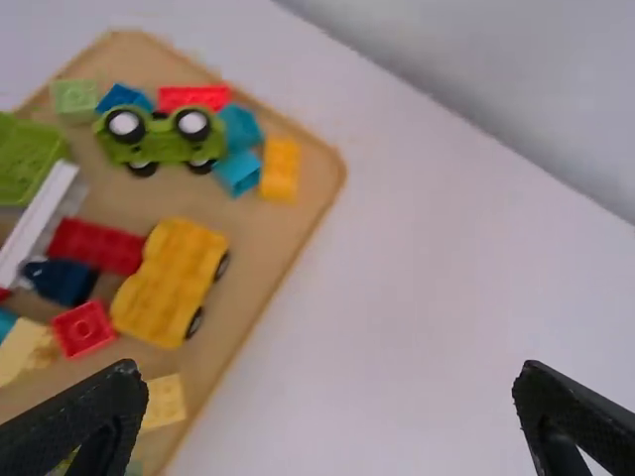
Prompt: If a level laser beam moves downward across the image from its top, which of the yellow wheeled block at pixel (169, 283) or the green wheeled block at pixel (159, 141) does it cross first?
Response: The green wheeled block

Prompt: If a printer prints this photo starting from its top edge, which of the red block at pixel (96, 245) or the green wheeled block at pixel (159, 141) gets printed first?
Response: The green wheeled block

